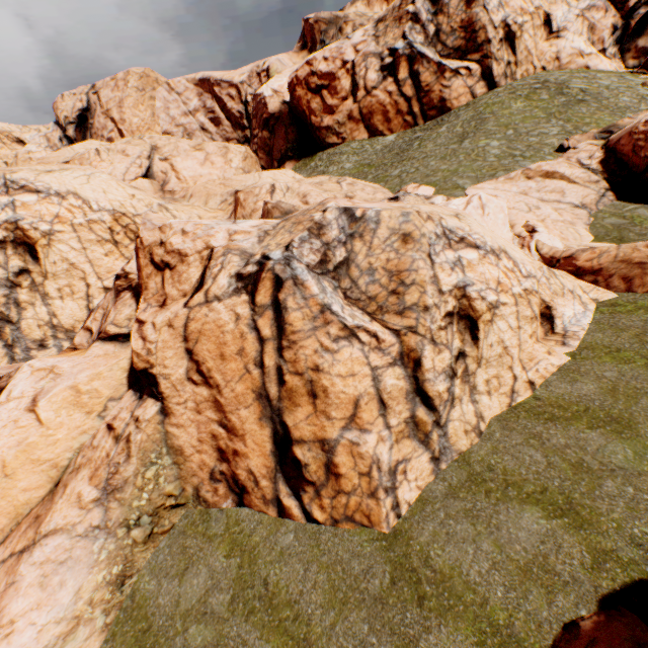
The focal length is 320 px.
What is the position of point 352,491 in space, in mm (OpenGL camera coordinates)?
(806, -4679, -9047)

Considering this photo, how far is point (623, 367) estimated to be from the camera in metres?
10.3

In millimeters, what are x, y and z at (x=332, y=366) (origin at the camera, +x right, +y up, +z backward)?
(244, -1193, -9195)

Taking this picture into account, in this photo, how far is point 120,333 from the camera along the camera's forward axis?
564 inches

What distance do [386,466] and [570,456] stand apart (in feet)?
15.9

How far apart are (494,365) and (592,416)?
2830mm

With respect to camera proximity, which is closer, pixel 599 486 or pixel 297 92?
pixel 599 486

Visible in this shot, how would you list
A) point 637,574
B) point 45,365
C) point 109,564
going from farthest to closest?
point 45,365 → point 109,564 → point 637,574

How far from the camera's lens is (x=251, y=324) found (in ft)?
33.1

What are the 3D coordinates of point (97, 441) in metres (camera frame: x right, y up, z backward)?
(-7.88, -4.11, -11.28)

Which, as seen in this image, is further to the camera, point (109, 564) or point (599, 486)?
point (109, 564)

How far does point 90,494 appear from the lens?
9.87 meters

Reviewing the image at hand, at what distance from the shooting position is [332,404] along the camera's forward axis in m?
9.17

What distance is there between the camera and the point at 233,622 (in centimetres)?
810

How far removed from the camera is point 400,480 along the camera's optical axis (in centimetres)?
897

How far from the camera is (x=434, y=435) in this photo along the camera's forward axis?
31.3ft

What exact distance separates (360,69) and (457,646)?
52460mm

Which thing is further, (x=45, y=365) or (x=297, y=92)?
(x=297, y=92)

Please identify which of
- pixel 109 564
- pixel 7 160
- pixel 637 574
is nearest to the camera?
pixel 637 574

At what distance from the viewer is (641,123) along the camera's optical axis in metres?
19.1

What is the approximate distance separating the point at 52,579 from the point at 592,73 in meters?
61.6

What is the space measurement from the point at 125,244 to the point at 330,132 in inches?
1320

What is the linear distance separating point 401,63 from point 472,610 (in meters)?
50.1
